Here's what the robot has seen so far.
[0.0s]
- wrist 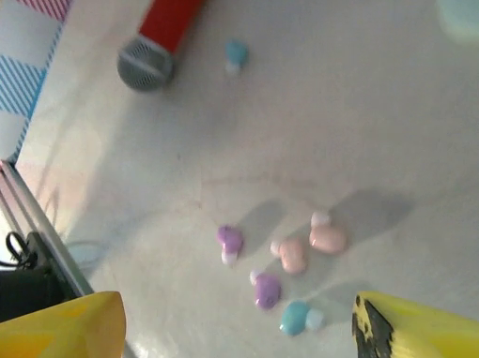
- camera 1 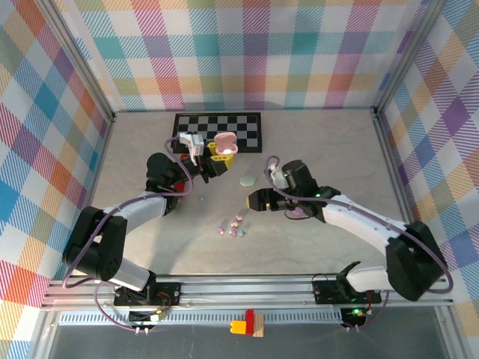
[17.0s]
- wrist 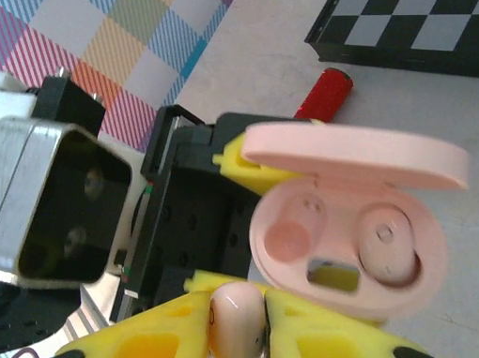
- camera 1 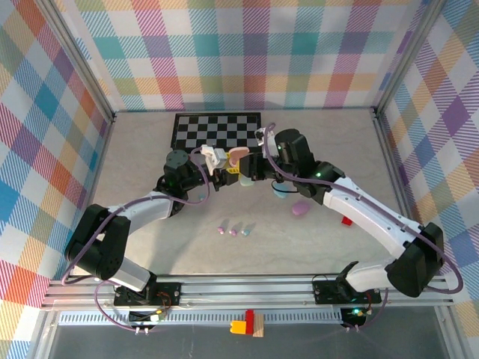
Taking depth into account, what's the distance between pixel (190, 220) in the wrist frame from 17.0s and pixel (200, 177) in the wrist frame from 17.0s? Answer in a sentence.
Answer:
The distance separating pixel (190, 220) in the wrist frame from 17.0s and pixel (200, 177) in the wrist frame from 17.0s is roughly 0.8 inches.
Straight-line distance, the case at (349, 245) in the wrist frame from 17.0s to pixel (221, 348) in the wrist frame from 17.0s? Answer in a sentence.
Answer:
A straight line from the case at (349, 245) in the wrist frame from 17.0s to pixel (221, 348) in the wrist frame from 17.0s would be 2.0 inches long.
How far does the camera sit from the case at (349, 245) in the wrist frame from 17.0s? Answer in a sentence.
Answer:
The camera depth at the case at (349, 245) in the wrist frame from 17.0s is 4.5 inches.
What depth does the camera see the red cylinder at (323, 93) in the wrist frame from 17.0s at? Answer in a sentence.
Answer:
The camera sees the red cylinder at (323, 93) in the wrist frame from 17.0s at a depth of 16.6 inches.
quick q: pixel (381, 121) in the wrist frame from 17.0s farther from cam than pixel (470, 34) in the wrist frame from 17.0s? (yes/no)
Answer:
Yes
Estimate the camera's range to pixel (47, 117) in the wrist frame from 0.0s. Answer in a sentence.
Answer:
The distance between the lens and pixel (47, 117) in the wrist frame from 0.0s is 21.4 inches.
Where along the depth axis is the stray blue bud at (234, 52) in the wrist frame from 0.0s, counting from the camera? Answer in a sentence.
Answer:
Measured from the camera, the stray blue bud at (234, 52) in the wrist frame from 0.0s is 11.4 inches away.
